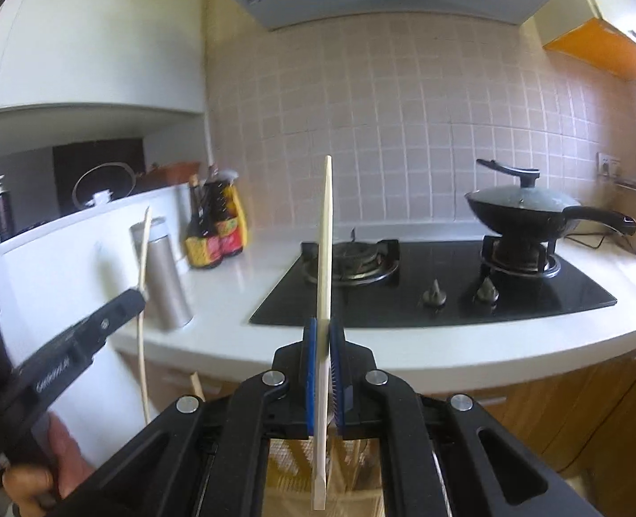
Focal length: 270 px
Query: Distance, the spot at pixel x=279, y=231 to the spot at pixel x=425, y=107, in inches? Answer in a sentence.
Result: The segment joining the spot at pixel x=279, y=231 and the spot at pixel x=425, y=107 has a length of 24.2 inches.
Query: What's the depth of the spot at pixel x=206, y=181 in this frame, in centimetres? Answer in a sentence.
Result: The distance from the camera to the spot at pixel x=206, y=181 is 75.6 centimetres.
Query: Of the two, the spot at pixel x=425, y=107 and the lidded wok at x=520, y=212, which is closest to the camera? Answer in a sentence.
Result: For the spot at pixel x=425, y=107 versus the lidded wok at x=520, y=212, closer to the camera is the lidded wok at x=520, y=212.
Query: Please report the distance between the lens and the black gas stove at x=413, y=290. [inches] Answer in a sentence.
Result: The distance from the camera to the black gas stove at x=413, y=290 is 18.9 inches.
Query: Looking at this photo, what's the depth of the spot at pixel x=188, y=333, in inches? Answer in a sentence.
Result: The spot at pixel x=188, y=333 is at a depth of 16.8 inches.
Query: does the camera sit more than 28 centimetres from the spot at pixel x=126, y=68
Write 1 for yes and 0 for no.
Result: 1
